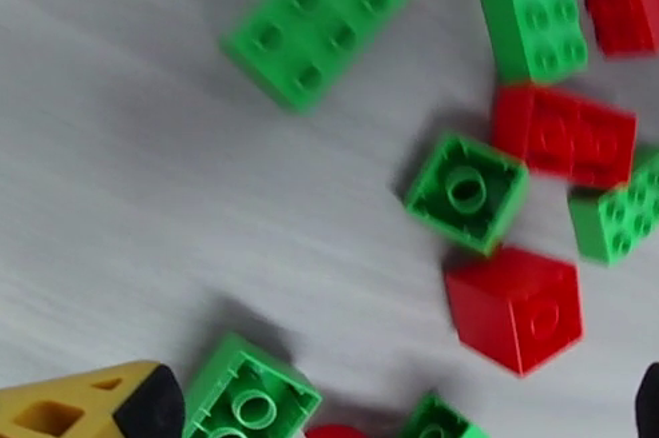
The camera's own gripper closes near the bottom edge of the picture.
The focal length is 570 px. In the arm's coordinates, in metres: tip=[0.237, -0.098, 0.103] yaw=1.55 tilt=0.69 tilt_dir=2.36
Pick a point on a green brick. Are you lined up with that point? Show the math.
Green brick: pixel (241, 425)
Going straight down, the gripper lands at: (248, 285)
Error right in the picture ≈ -0.010 m
Error up in the picture ≈ -0.043 m
Picture right, in the arm's axes = (cos(yaw), sin(yaw)) = (cos(1.55), sin(1.55)) = (0.021, 1.000)
Picture up, in the arm's axes = (-sin(yaw), cos(yaw)) = (-1.000, 0.021)
Move = error right × picture right + error up × picture up = -0.010 × (0.021, 1.000) + (-0.043) × (-1.000, 0.021) = (0.043, -0.011) m
Target = tip + move = (0.237, -0.098) + (0.043, -0.011) = (0.280, -0.109) m
Distance to move = √(0.043² + (-0.011)²) = 0.044 m
Lined up (within 0.02 m)? 0.044 ≥ 0.02, so no
